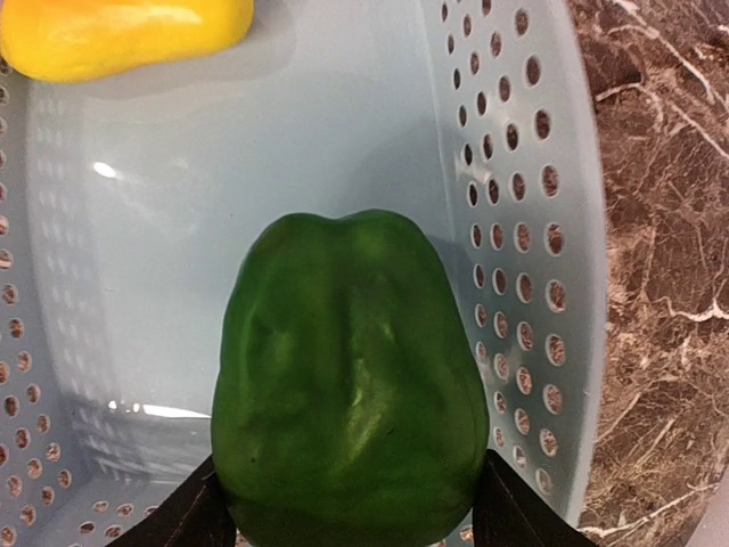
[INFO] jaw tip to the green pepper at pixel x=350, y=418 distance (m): 0.032
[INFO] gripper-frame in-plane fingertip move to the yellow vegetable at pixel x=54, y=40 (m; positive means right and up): (-0.107, 0.122)
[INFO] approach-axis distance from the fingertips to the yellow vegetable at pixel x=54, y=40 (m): 0.056
